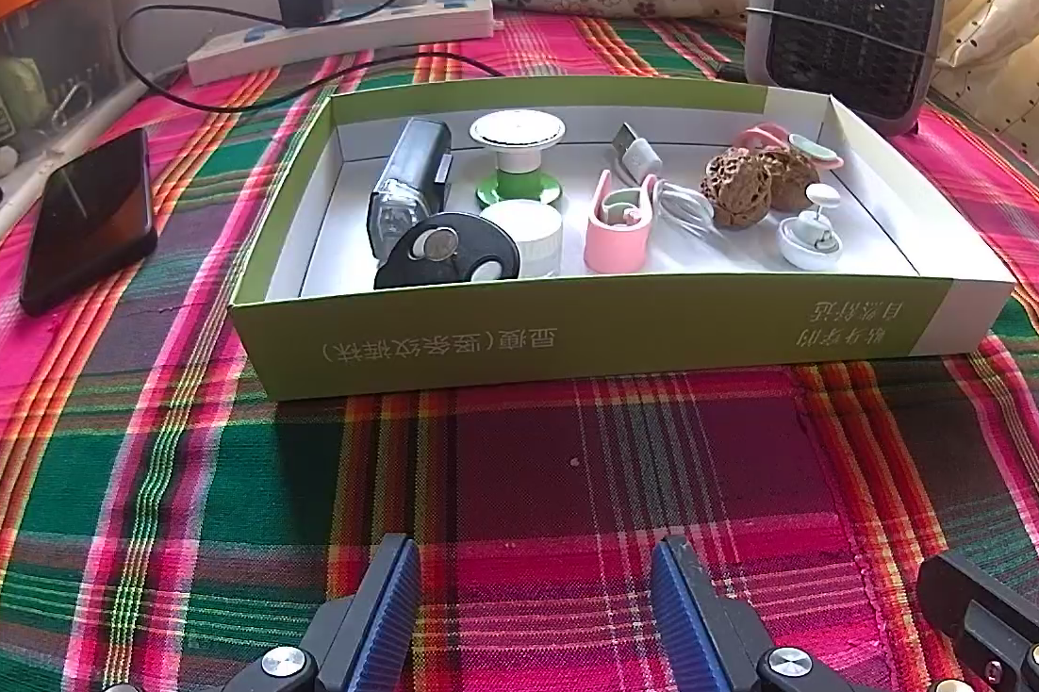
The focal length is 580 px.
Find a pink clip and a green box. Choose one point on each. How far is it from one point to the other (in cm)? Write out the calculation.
Pink clip: pixel (620, 215), depth ≈ 19.3 cm
Green box: pixel (767, 313), depth ≈ 14.6 cm
Offset across the image ≈ 5.3 cm
Depth offset = 19.3 - 14.6 = 4.7 cm
Straight-line distance = √(offset across the image² + depth offset²) = √(5.3² + 4.7²) = 7.1 cm
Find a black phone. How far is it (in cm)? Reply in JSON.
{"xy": [97, 228], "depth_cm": 21.1}
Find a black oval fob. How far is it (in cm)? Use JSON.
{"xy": [442, 249], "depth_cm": 16.1}
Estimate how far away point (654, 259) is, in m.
0.195
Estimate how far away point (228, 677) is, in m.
0.107
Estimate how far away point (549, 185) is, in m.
0.207
